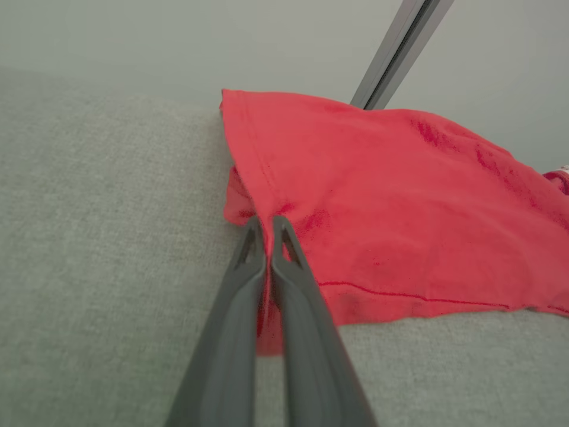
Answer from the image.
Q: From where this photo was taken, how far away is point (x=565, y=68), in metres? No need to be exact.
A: Point (x=565, y=68) sits about 0.45 metres away.
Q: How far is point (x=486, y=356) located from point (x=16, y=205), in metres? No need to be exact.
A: It's about 0.25 metres.
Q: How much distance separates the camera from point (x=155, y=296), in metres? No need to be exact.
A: It's roughly 0.13 metres from the lens.
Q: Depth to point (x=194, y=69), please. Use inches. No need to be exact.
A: The depth is 19 inches.
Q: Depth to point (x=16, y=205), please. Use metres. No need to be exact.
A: Around 0.14 metres.
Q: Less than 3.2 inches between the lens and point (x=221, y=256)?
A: No
